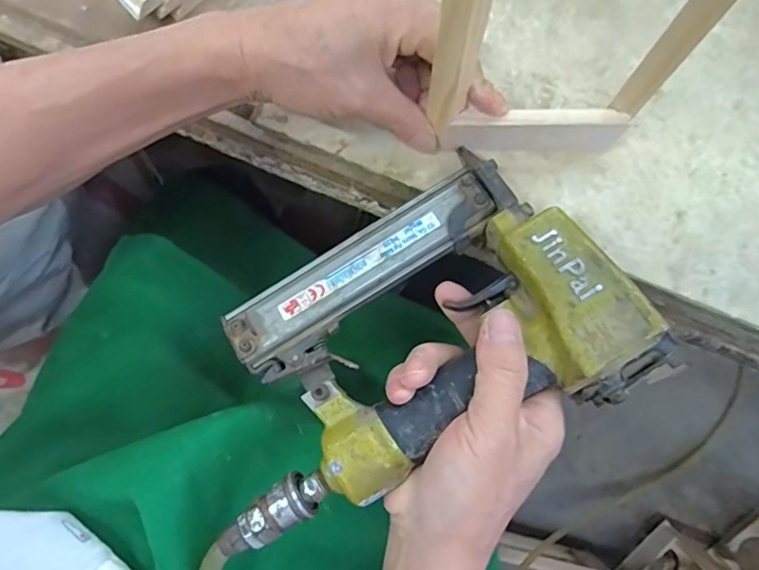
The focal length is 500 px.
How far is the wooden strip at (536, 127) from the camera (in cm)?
28.1
